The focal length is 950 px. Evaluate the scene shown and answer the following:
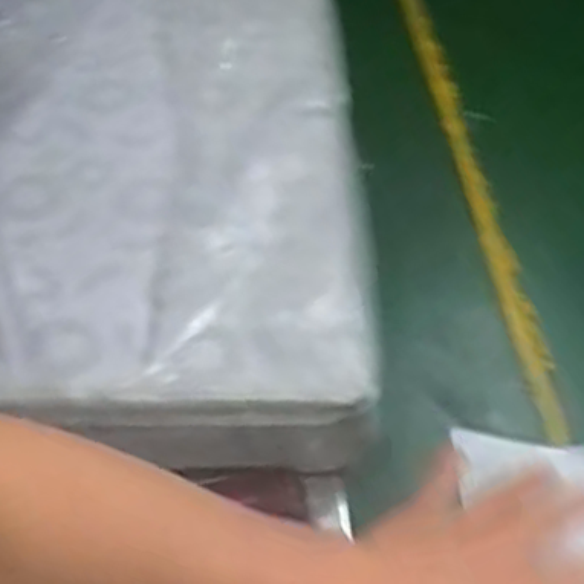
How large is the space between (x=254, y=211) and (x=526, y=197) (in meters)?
0.300

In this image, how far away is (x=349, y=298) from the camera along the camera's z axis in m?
0.609

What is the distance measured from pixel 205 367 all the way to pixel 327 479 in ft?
0.376

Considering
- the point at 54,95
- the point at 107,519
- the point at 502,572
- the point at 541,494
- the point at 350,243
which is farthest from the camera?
the point at 54,95

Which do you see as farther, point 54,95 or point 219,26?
point 219,26

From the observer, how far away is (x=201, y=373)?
0.571 meters

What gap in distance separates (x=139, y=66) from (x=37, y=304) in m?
0.262

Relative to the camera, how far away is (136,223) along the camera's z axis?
2.147 feet

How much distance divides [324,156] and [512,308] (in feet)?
0.624

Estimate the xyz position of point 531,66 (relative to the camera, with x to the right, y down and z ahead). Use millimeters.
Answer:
(213, -204, 897)

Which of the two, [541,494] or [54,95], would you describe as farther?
[54,95]

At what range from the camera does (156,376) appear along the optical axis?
570 mm

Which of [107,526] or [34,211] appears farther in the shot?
[34,211]

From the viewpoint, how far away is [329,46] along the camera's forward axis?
81.6cm

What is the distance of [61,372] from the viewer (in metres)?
0.568

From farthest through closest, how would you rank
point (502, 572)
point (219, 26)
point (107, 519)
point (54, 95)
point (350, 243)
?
point (219, 26) → point (54, 95) → point (350, 243) → point (502, 572) → point (107, 519)

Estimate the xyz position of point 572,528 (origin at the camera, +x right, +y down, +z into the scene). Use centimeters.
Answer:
(12.8, 10.9, 46.1)

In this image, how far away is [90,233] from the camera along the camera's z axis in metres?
0.650

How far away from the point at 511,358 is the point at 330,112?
0.743ft

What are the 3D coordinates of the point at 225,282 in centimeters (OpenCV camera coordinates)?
(-4.4, -0.6, 62.3)

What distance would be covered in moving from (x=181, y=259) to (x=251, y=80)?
20.0 cm

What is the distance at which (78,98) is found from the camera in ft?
2.397

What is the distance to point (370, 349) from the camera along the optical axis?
591 millimetres
